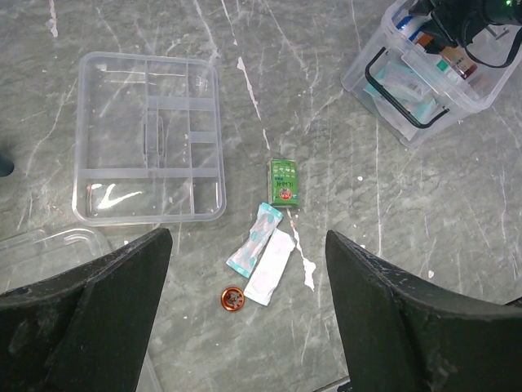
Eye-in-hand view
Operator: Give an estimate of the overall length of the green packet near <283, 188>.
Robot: 2.3 inches.
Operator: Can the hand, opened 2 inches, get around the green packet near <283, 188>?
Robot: Yes.
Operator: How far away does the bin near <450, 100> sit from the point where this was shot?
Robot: 14.6 inches.
